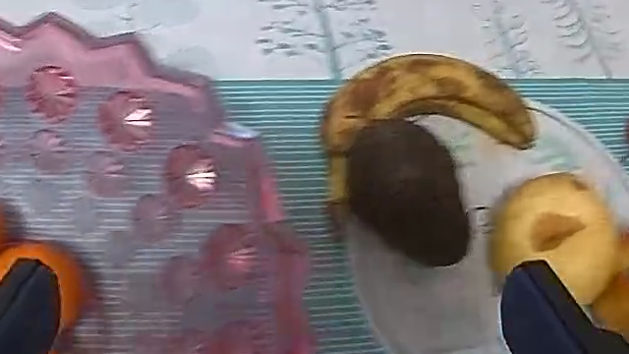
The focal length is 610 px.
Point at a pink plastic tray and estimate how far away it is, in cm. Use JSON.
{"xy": [105, 153], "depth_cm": 29.4}
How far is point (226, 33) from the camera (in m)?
0.38
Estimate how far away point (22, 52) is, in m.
0.29
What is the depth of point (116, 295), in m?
0.28
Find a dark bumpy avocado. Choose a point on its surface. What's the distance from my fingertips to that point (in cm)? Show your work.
Where the fingertips would meet: at (272, 262), depth ≈ 13.1 cm
Dark bumpy avocado: at (405, 194), depth ≈ 28.0 cm
Ahead = object depth − fingertip depth = 28.0 − 13.1 = 14.9 cm
Right of the fingertips ≈ 6.3 cm
Down from the fingertips ≈ 0.7 cm
Distance = √(ahead² + right² + down²) = √(14.9² + 6.3² + 0.7²) = 16.2 cm
